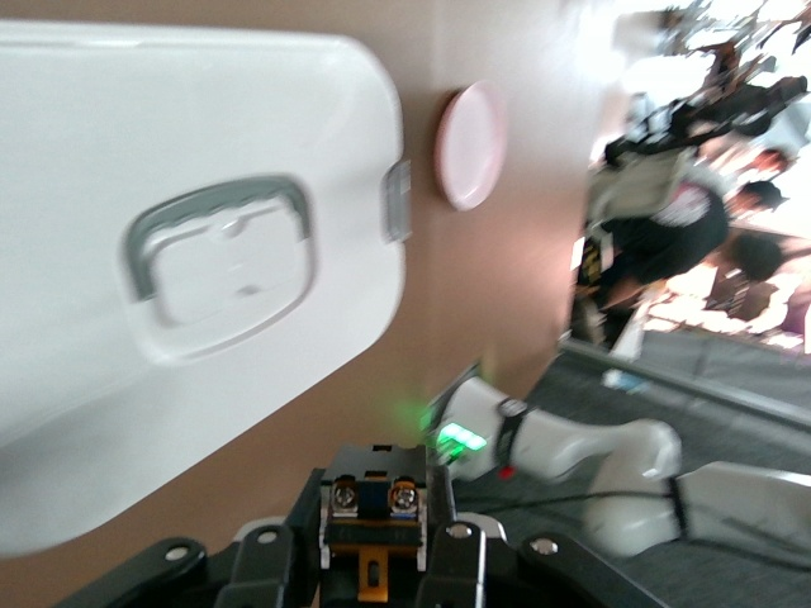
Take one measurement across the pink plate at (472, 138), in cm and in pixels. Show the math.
Real span: about 18.6 cm
Opposite edges: (470, 86), (470, 208)
Span in pixels = 208 - 86 = 122 px
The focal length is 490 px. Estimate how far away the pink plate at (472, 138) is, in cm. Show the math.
Depth = focal length * real span / span in pixels = 490 * 18.6 / 122 = 74.7 cm
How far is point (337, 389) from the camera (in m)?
0.663
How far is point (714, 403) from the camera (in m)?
1.351
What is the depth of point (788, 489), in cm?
71.0
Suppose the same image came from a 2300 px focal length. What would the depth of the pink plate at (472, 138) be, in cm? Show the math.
Depth = focal length * real span / span in pixels = 2300 * 18.6 / 122 = 350.7 cm
